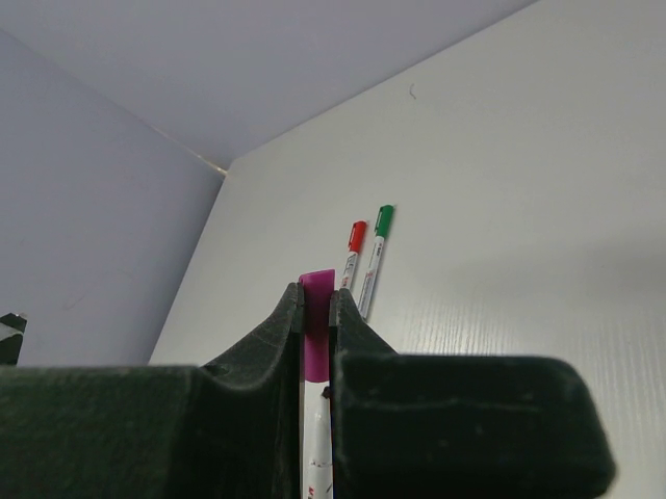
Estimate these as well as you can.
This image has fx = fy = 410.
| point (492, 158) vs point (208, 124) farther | Point (208, 124) |
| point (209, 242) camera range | 0.770m |
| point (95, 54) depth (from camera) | 0.686m |
